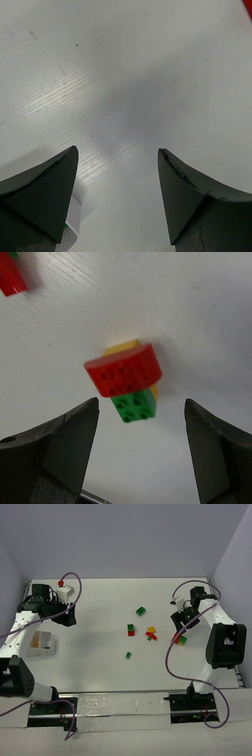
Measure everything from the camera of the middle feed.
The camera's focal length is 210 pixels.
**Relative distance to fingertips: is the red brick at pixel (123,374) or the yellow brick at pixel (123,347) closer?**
the red brick

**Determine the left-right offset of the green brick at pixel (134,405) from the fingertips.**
left 0.6 cm

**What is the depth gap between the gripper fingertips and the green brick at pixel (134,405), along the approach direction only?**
1.4 cm

